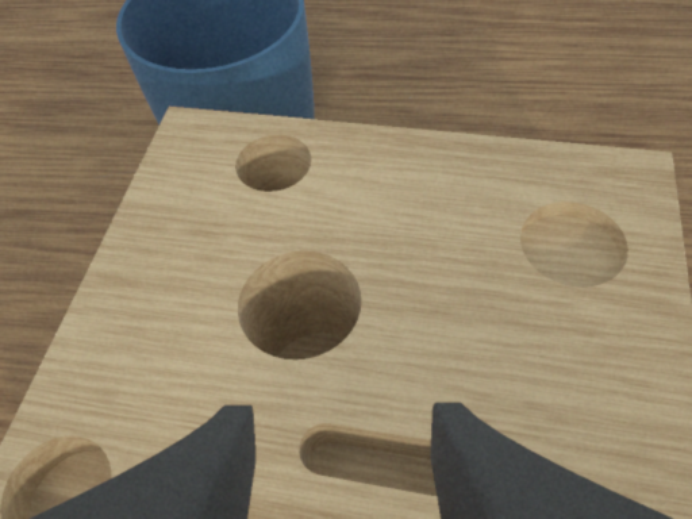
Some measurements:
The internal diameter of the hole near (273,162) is 27 mm.
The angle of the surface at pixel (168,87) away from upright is 1 degree.
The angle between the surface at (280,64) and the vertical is 1 degree.
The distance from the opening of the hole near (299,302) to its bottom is 57 mm.
